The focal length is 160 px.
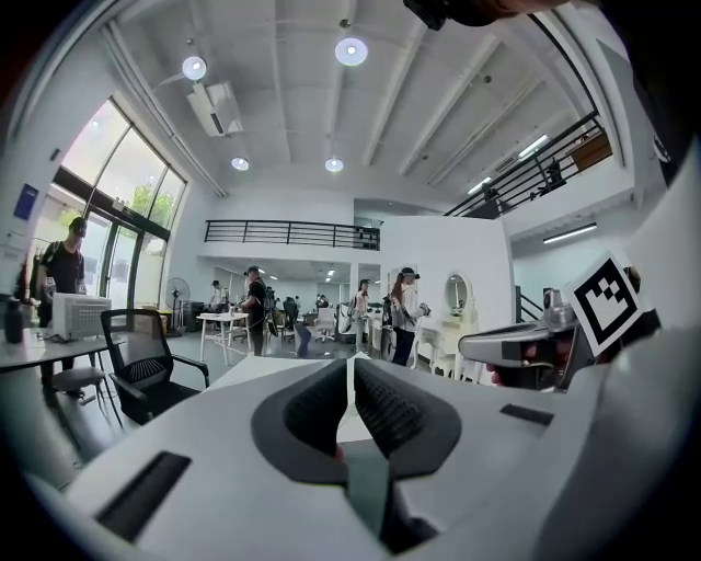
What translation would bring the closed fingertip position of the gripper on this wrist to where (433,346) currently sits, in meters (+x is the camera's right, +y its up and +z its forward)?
(1.219, -0.983, 2.106)

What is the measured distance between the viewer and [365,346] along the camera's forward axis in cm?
418.0

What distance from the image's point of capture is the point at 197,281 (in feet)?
15.073

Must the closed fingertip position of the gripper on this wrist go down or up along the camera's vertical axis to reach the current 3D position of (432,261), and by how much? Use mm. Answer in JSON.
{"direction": "up", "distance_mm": 378}

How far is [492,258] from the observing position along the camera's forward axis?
1.851m

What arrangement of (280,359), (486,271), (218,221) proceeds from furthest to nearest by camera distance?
(218,221), (486,271), (280,359)

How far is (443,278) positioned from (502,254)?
46.41 inches

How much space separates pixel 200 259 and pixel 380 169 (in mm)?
8196

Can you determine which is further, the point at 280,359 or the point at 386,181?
the point at 386,181

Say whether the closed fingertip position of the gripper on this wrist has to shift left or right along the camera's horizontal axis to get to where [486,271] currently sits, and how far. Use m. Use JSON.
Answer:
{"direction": "right", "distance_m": 1.886}

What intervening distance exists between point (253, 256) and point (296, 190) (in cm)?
305.0

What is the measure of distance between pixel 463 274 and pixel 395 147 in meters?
5.972

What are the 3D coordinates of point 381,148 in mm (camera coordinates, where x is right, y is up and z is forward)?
(1233, 5126, 5565)

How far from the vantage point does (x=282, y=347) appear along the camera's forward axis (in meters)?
3.664

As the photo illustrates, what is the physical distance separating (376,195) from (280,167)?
4.113 m

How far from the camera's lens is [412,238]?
396.2cm

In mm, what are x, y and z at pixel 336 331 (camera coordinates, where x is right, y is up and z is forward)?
(-406, -1590, 4716)

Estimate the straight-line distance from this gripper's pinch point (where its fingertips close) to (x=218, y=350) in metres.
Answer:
4.365

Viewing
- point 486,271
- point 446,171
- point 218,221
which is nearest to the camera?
point 486,271

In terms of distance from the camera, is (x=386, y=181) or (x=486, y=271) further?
(x=386, y=181)

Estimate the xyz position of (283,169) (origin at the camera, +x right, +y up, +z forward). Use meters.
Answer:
(-2.724, 4.371, 5.742)

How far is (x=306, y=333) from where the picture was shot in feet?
7.179

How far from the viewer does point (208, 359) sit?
2361 millimetres

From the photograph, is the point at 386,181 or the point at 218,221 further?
the point at 386,181

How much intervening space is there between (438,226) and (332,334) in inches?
161.49

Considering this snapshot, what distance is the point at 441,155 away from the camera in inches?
210.62

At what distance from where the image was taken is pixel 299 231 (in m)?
5.681
